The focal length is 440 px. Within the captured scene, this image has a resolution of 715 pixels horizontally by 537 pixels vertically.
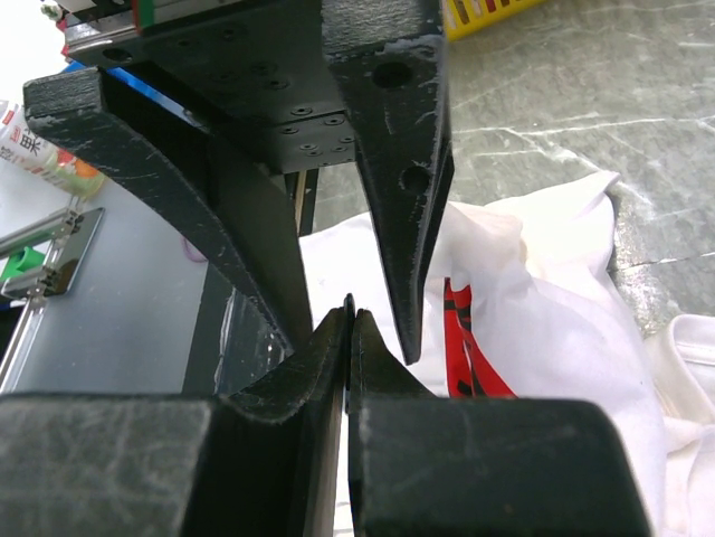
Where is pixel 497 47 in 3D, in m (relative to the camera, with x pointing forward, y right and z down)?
(0.466, 0.140, -0.233)

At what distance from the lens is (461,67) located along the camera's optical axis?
0.48 metres

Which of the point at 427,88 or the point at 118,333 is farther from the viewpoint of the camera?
the point at 118,333

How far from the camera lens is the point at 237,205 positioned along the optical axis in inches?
5.16

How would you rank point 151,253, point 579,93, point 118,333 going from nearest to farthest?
point 579,93
point 118,333
point 151,253

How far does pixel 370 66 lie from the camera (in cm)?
7.9

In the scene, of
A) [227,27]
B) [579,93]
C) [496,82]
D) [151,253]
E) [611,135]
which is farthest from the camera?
[151,253]

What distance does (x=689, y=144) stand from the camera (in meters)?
0.33

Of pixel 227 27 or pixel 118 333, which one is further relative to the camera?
pixel 118 333

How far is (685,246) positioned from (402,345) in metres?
0.25

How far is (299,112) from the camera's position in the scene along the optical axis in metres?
0.12

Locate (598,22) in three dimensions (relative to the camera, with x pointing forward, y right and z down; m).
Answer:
(0.414, 0.221, -0.232)

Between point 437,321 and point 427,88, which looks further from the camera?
point 437,321

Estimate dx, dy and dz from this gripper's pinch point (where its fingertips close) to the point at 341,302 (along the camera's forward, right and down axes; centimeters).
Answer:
(27.0, -1.8, 1.6)

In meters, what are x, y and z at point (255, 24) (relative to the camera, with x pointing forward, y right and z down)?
(0.085, -0.022, -0.047)

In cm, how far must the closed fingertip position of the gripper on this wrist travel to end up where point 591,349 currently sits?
12.4

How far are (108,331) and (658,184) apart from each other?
64.8 centimetres

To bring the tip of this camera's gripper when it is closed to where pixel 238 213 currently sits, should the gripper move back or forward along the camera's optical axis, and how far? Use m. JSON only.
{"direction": "back", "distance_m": 0.018}

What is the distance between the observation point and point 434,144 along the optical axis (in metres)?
0.10

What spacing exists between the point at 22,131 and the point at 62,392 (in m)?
0.42

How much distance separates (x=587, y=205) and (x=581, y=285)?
0.284ft

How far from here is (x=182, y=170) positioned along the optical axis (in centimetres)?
11.0

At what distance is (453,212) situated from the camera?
0.26 metres

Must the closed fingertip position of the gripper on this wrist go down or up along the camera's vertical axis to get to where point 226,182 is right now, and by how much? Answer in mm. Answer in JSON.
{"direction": "up", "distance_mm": 43}

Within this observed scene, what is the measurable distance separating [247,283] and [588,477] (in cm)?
12.5

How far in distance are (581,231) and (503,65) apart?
245 millimetres

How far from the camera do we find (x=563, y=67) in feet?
1.35
